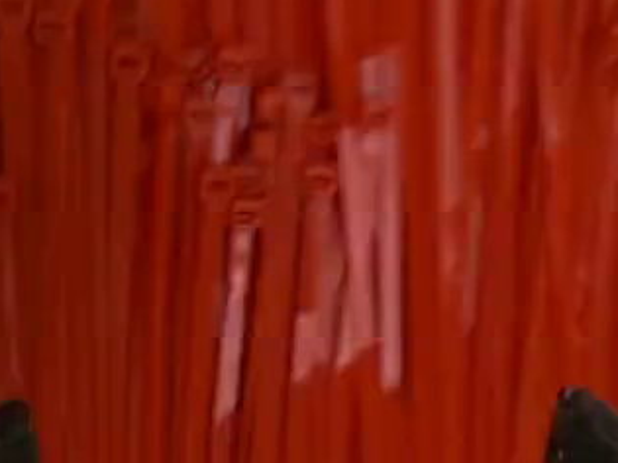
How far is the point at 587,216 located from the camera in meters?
0.230

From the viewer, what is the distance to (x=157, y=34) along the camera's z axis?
192mm

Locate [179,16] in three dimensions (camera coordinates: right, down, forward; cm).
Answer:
(-3.3, -5.5, 19.3)

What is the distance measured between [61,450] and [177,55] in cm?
10.5

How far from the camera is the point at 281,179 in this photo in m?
0.204

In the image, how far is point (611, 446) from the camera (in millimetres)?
80

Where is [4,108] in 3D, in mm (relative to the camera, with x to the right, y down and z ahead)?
(-74, -30, 181)

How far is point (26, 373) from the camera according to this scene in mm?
195

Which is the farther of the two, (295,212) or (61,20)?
(295,212)

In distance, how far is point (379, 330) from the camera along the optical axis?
21.8 cm

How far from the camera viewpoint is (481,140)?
0.716ft

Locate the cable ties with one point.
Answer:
(238,130)

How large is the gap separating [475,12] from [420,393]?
108 millimetres

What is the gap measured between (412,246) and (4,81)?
4.55 inches

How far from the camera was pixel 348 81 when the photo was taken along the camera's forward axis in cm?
20.5

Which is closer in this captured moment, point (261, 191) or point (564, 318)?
point (261, 191)

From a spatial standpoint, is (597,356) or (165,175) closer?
(165,175)

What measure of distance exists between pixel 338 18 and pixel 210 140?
0.154 feet
